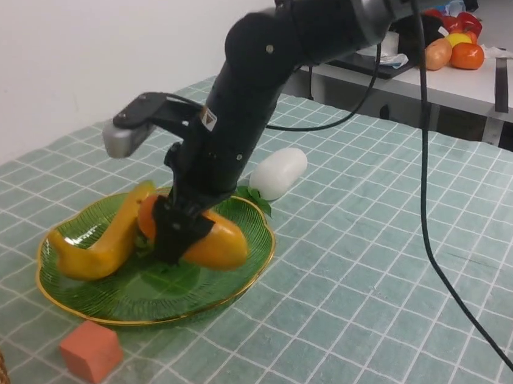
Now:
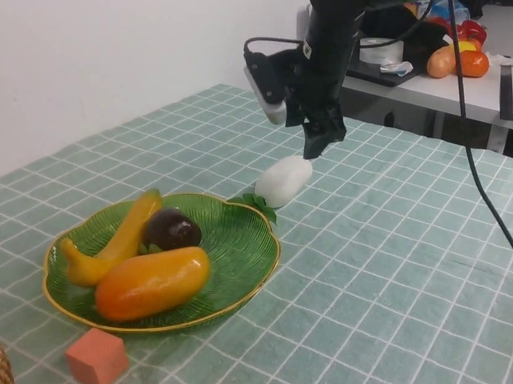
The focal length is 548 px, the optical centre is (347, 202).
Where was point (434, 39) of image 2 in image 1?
[429, 31]
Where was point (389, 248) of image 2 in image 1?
[384, 240]
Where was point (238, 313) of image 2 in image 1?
[233, 306]
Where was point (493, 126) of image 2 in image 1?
[489, 118]
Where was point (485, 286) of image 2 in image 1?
[481, 279]
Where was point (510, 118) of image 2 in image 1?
[505, 110]
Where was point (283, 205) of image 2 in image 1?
[278, 197]
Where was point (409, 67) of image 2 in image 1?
[404, 59]
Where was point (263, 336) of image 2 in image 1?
[258, 328]
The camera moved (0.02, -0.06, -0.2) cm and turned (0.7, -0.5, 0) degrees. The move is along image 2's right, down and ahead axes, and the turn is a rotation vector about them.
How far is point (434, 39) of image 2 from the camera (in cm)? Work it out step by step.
Same point in image 1: (429, 31)
Lens distortion: small
Without the rotation = (429, 31) rotated by (-0.7, 0.5, 0) degrees = (434, 38)
Parallax in y = 38 − 39 = -1 px, too small to triangulate
Depth ≈ 136.7 cm
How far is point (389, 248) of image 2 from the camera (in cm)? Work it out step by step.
Same point in image 1: (384, 240)
Lens distortion: small
Without the rotation = (384, 240) rotated by (-0.7, 0.5, 0) degrees = (389, 247)
Parallax in y = 247 − 248 = -1 px, too small to triangulate
Depth ≈ 72.1 cm
